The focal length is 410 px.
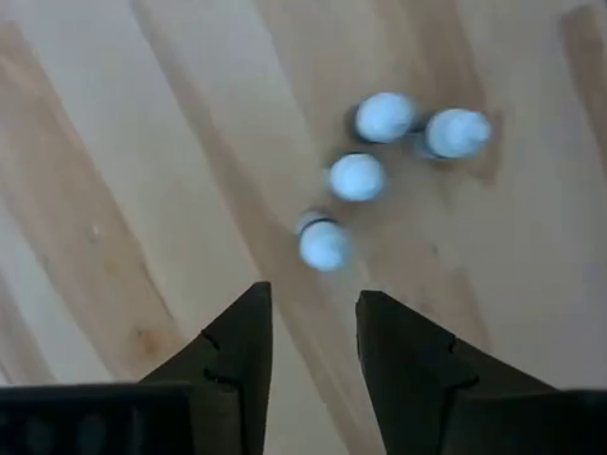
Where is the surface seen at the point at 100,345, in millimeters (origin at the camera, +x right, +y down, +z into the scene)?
(-95, 55, 186)

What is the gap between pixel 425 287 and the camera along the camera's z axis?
0.655 ft

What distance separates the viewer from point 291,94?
0.175m

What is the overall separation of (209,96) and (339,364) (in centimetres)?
13.9

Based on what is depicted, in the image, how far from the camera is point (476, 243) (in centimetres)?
19.7

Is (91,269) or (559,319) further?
(559,319)

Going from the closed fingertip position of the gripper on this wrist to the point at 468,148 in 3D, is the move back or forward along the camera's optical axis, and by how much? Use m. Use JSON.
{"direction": "forward", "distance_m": 0.035}

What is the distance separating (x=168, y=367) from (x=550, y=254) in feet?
0.655

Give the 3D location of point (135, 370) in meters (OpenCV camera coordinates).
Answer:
(-0.080, 0.069, 0.190)

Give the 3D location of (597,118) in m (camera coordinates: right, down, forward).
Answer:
(0.136, -0.051, 0.195)

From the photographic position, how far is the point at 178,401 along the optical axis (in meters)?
0.035

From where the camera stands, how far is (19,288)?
0.176 meters

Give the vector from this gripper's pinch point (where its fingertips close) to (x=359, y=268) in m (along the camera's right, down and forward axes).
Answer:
(0.022, -0.001, 0.084)

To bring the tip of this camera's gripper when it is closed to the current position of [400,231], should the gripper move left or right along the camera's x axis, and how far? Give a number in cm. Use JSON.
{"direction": "right", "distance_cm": 4.0}

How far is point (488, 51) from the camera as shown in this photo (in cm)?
18.3

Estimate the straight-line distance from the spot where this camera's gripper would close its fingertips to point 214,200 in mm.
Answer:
89

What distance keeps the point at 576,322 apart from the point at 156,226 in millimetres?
214

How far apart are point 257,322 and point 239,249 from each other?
4.24 inches

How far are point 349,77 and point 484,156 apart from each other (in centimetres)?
7.1

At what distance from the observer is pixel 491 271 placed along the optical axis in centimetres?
20.1

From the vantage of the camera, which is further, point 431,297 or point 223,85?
point 431,297

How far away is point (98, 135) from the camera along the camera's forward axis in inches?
6.62

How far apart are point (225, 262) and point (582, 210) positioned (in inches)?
6.79

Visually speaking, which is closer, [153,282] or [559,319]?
[153,282]

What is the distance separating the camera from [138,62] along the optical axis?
0.541 feet
